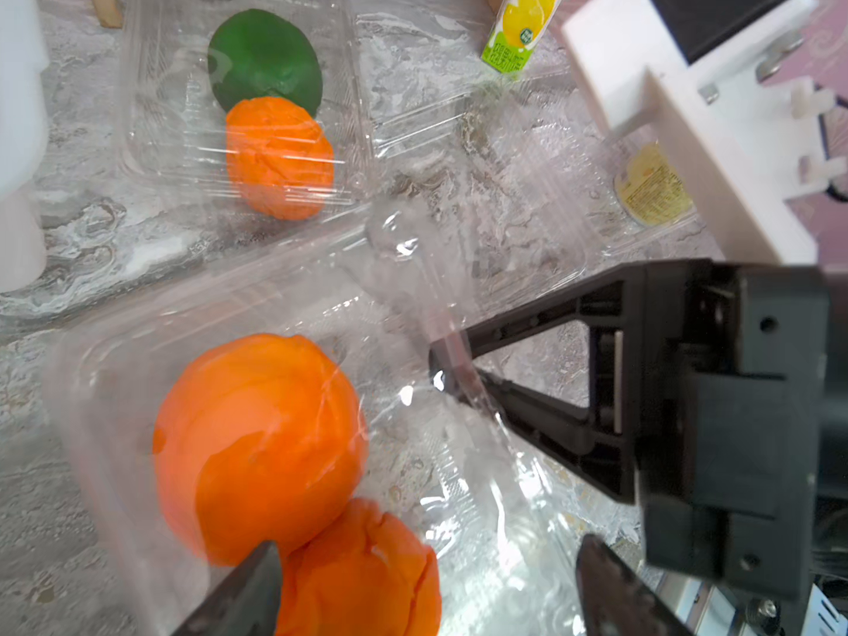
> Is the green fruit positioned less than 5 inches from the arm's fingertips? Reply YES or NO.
NO
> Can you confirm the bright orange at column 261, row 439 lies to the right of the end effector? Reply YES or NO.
NO
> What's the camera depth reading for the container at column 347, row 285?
Approx. 10.7 inches
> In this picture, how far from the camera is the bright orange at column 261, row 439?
Approx. 5.0 inches
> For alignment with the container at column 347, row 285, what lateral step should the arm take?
Left by 2.3 inches
